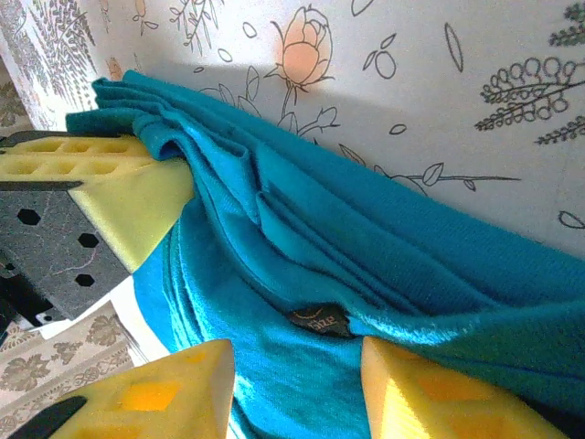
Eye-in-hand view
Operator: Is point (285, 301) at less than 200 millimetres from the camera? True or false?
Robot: true
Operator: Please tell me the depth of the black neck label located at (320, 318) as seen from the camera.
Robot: 96 millimetres
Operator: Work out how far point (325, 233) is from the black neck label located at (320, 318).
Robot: 24 millimetres
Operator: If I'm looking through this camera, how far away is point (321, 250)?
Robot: 91 millimetres
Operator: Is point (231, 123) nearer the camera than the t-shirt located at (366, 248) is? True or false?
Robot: false
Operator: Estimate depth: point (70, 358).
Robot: 638 millimetres
